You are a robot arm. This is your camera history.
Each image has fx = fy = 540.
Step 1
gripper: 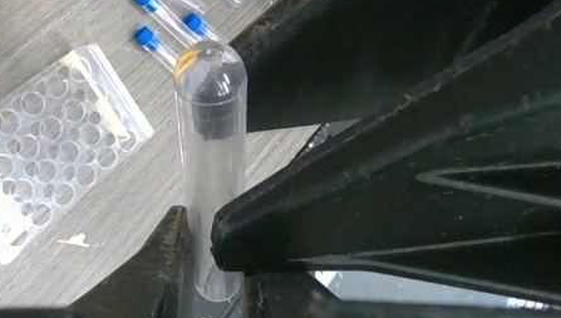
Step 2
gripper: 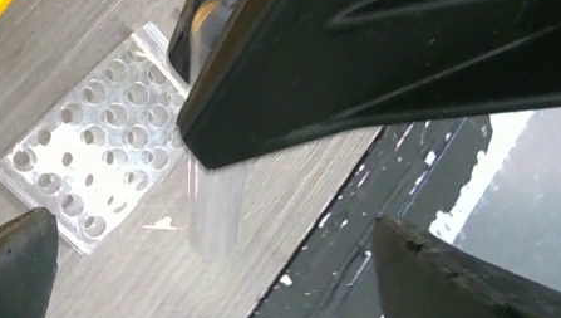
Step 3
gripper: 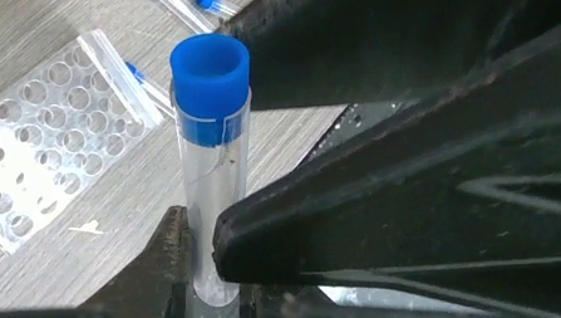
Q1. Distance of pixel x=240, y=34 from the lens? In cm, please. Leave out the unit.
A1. 10.2

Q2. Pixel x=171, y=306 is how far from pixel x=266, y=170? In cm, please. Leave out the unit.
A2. 38.8

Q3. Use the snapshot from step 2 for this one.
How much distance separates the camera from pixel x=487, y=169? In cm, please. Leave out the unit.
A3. 54.3

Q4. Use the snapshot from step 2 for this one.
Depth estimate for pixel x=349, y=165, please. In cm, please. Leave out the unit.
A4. 46.0

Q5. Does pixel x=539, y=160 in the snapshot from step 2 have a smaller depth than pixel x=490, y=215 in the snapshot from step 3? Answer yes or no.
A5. no

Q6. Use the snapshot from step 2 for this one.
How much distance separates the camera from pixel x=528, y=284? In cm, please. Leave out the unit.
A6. 9.8

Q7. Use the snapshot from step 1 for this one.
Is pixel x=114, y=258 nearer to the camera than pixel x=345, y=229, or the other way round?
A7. pixel x=345, y=229

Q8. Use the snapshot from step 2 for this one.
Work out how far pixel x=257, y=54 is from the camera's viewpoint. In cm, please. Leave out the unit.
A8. 7.8

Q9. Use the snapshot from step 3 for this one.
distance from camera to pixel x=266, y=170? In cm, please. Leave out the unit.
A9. 46.9

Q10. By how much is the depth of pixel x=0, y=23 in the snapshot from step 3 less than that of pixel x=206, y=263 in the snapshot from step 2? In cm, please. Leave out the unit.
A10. 6.9

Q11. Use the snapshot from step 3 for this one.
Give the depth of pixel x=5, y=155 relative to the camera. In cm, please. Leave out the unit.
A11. 32.6

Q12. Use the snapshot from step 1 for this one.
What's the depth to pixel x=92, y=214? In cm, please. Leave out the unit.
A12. 37.9

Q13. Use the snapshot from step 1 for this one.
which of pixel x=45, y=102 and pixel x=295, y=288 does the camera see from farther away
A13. pixel x=45, y=102

